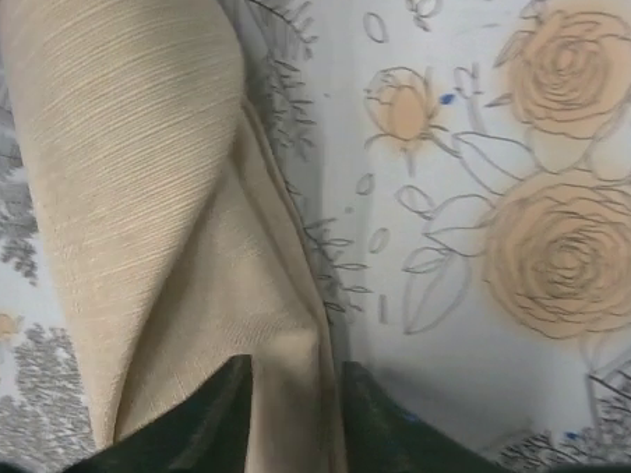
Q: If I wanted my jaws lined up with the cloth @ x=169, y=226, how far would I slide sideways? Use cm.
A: 3.1 cm to the left.
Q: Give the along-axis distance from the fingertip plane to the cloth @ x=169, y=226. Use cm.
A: 2.0 cm.
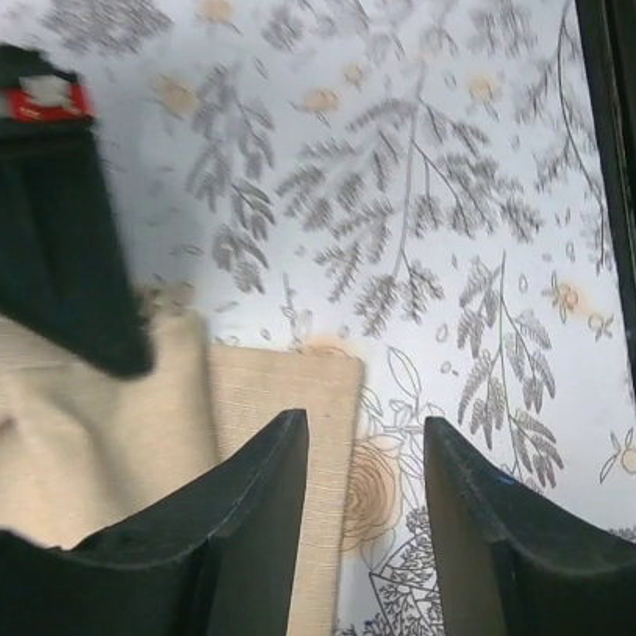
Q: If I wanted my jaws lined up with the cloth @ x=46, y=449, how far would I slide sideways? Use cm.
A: 10.2 cm to the left.
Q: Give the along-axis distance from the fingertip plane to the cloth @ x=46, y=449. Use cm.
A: 1.8 cm.
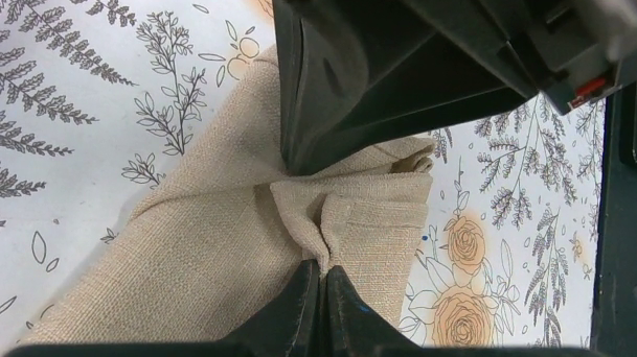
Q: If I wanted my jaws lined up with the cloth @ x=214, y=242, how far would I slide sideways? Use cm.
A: 3.5 cm to the left.
